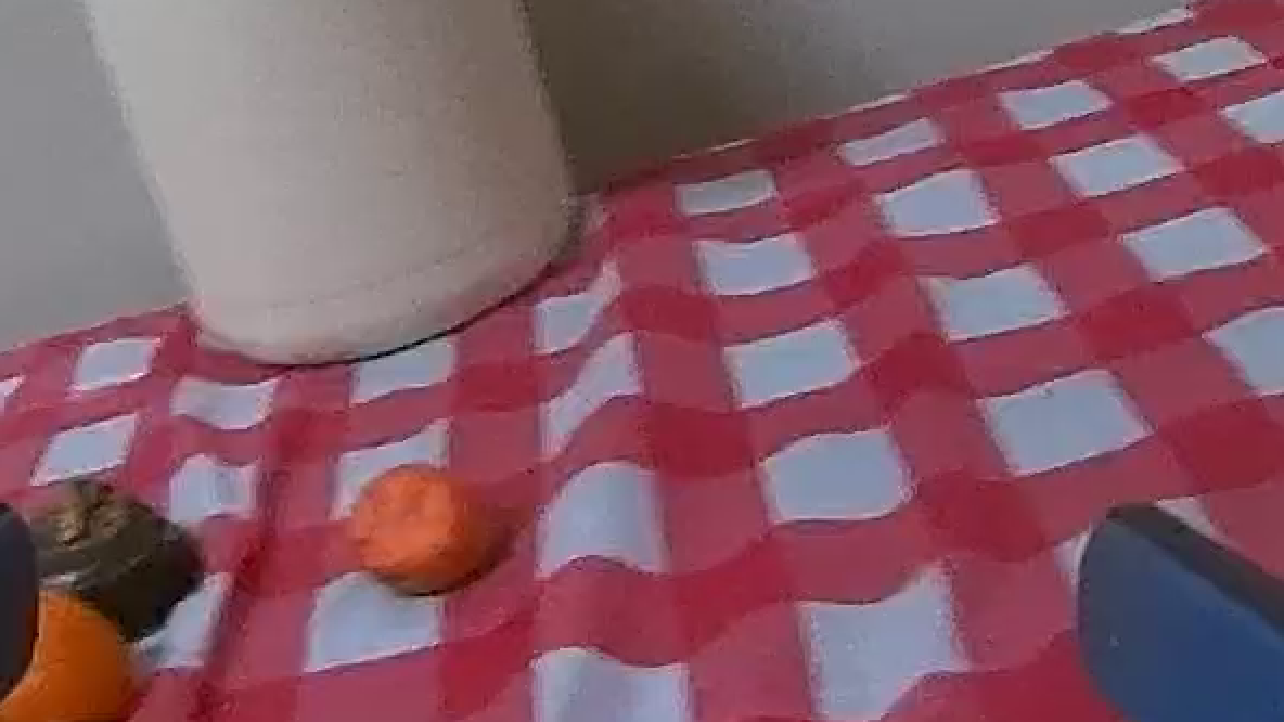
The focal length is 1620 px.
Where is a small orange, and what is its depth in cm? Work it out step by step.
Location: (415, 527)
Opposite edges: (366, 485), (472, 575)
Apparent size = √((472 − 366)² + (575 − 485)²) = 139 px
Physical size ≈ 3.0 cm
Depth = focal length × physical size / apparent size = 1620 × 3.0 / 139 = 35.0 cm
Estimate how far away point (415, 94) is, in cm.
44.5
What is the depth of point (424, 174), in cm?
45.0
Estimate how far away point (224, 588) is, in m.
0.344
